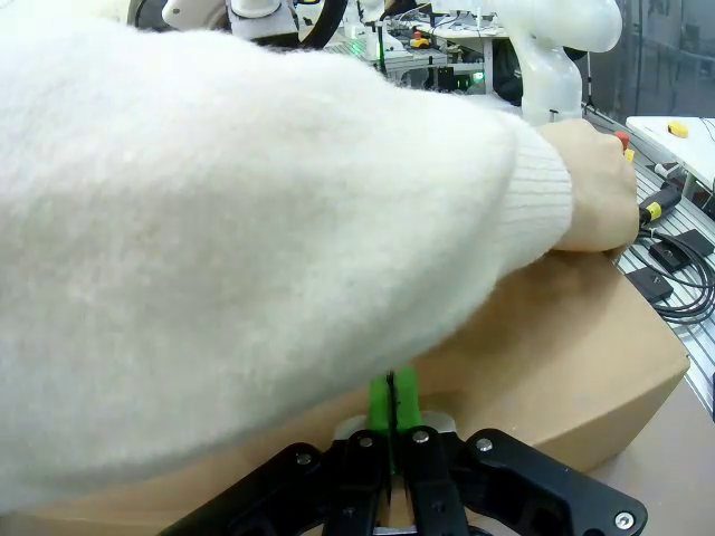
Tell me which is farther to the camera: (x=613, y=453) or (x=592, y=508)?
(x=613, y=453)

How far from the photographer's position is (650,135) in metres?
0.744

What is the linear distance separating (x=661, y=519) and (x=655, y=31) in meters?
3.508

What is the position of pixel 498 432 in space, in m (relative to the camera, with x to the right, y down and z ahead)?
(0.038, 0.042, 0.097)

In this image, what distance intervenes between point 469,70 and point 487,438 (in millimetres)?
2497

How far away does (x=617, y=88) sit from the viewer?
2.678m

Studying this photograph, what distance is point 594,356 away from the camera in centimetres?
16.3

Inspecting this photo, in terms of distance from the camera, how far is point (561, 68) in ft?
1.795

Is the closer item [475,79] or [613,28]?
[613,28]

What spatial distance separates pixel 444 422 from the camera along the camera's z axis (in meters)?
0.115

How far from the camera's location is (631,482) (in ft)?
0.639

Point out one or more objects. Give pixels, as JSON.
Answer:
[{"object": "white knitted sleeve", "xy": [222, 222]}]

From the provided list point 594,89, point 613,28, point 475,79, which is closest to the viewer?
point 613,28

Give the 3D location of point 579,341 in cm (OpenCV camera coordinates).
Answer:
(10.6, 3.2, 17.1)

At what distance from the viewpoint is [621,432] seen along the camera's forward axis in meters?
0.174

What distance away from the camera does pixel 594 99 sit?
2.935 meters

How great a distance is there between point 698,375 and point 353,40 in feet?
8.175

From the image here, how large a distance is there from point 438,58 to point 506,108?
0.429 m
